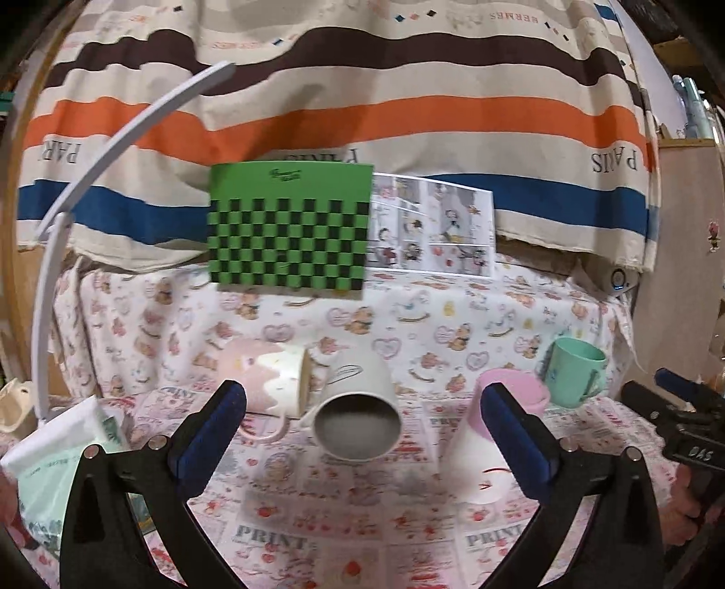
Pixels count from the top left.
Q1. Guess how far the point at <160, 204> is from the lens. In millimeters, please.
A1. Roughly 284 mm

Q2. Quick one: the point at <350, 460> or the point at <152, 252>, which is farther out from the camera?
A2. The point at <152, 252>

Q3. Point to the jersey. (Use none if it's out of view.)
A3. none

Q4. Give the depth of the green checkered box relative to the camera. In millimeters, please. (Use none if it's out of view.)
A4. Roughly 265 mm

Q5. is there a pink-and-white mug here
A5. Yes

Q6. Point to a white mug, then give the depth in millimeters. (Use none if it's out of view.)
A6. <357, 407>, 297 mm

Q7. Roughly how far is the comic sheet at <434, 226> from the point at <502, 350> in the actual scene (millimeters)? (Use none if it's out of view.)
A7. Roughly 210 mm

